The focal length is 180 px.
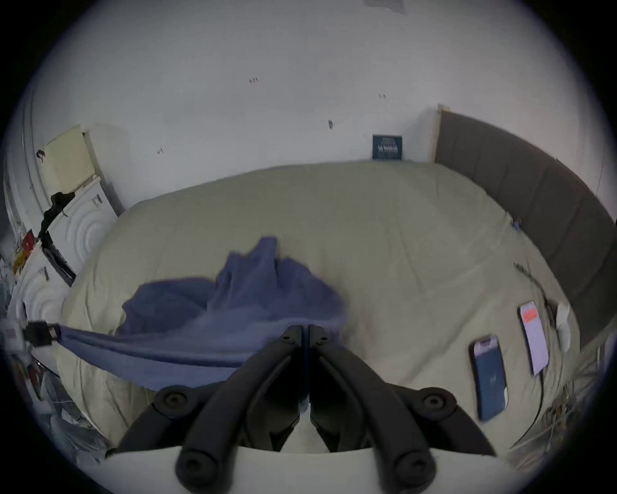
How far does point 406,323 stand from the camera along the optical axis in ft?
0.812

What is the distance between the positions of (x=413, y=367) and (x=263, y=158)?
3.285 ft

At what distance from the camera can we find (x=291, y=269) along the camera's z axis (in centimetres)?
31.5

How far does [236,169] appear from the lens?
35.16 inches

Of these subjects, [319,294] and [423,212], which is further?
[423,212]

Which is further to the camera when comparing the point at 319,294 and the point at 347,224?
the point at 347,224

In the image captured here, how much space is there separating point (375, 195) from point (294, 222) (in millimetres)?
268

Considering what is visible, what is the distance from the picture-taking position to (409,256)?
0.340 m

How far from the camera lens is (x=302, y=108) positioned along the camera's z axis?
2.317ft

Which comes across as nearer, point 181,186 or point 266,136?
point 266,136

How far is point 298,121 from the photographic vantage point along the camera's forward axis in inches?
29.44

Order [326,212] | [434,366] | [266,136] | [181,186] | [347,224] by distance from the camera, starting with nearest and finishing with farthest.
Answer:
[434,366] < [347,224] < [326,212] < [266,136] < [181,186]

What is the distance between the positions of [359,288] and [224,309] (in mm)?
232

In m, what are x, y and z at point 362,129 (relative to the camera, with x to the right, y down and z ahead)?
(0.271, -0.599, 0.779)

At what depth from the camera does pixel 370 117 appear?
2.400 feet

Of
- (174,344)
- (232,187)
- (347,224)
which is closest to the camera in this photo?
(174,344)

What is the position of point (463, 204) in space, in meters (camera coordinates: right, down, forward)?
(0.499, -0.140, 0.440)

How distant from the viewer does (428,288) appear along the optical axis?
0.283 meters

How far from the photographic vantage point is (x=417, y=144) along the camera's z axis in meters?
0.807

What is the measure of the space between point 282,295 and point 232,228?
0.295m

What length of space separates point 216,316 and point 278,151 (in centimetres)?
84.3

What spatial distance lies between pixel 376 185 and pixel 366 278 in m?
0.397

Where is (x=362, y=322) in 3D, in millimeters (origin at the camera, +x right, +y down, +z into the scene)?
(83, 116, 262)
